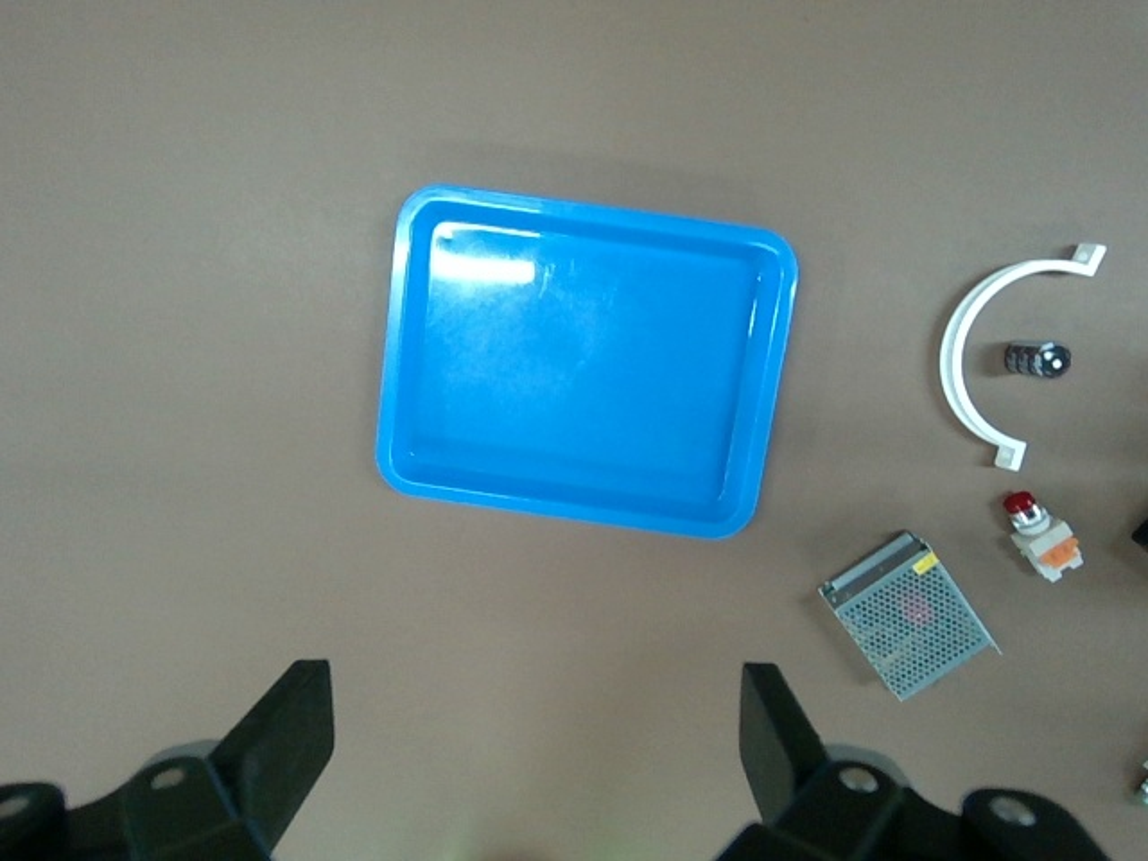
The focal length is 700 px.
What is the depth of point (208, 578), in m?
0.656
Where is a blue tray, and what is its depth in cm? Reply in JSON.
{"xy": [583, 357], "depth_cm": 61.5}
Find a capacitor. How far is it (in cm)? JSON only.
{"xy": [1046, 359], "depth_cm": 56.1}
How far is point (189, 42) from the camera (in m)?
0.578
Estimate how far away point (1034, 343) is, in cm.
57.8
